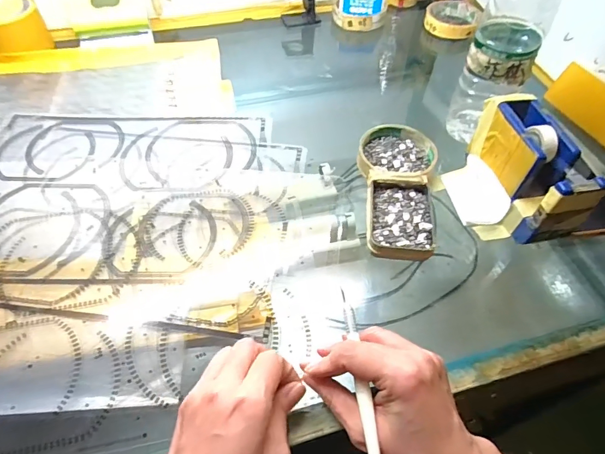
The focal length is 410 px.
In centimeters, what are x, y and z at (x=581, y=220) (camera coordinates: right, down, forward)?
(25.4, -0.5, 37.4)

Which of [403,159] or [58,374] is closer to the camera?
[58,374]

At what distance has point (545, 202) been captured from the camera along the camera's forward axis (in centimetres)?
35.3

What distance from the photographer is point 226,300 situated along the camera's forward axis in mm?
336

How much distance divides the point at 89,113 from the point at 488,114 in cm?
44.8

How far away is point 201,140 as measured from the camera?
46.3cm

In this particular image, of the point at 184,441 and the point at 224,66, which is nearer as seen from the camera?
the point at 184,441

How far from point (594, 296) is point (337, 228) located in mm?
424

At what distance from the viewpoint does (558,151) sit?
1.240 feet

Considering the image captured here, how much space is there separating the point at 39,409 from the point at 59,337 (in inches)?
2.08

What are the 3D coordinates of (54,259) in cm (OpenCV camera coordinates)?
(-21.8, 3.0, 35.9)

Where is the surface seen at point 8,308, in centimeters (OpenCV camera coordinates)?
(-23.8, 6.6, 32.9)

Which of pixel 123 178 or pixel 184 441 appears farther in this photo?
pixel 123 178

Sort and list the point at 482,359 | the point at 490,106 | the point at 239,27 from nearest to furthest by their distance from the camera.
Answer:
the point at 482,359 < the point at 490,106 < the point at 239,27

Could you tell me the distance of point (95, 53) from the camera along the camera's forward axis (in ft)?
1.90

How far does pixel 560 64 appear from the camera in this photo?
56.9 cm

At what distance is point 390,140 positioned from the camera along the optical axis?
475mm

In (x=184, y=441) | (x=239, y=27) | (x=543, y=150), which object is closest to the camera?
(x=184, y=441)

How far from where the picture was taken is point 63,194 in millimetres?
411

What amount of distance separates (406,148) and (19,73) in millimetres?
494

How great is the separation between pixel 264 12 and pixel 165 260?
50.9cm

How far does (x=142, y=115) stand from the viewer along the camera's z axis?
49.8 cm

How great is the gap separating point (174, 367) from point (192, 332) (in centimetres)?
2.9
